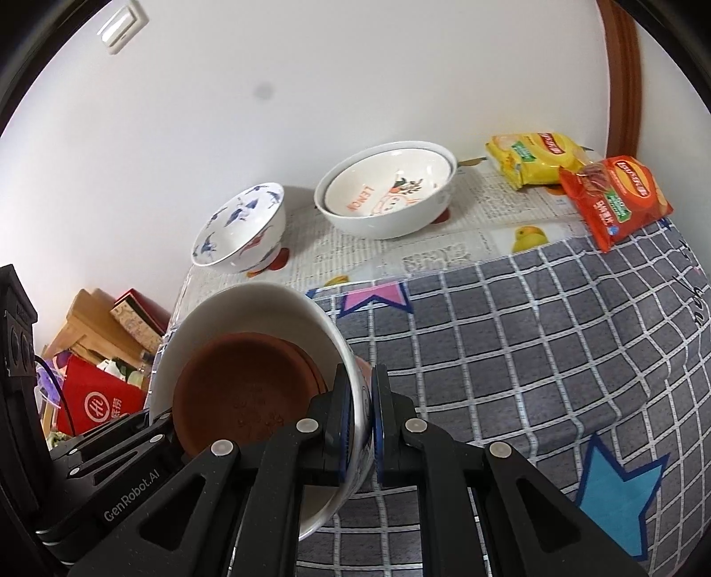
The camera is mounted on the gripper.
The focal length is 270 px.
How far off is the surface at (370,357) from whoever took this picture?
A. 41.7 cm
B. 26.4 cm
B
How far does the surface at (205,259) lie from the point of view of this shot?
A. 65.8 cm
B. 38.4 cm
B
From the surface at (234,136), how far is the surface at (349,332)?
A. 63.6 cm
B. 37.4 cm
B
Which is closer to the camera if you compare the surface at (503,191) and the surface at (349,332)?
A. the surface at (503,191)
B. the surface at (349,332)
B
Which is the more distant of the surface at (320,80) and the surface at (234,136)?
A. the surface at (320,80)
B. the surface at (234,136)
B
Range to the surface at (251,251)?
A. 21.5 cm
B. 34.8 cm
B
The surface at (251,251) and the surface at (503,191): distance?
A. 36.9 cm
B. 66.6 cm
C. 120.0 cm
D. 20.5 cm
A
Distance from the surface at (320,80) to the surface at (205,259)?
A. 47.4 cm
B. 33.3 cm
B
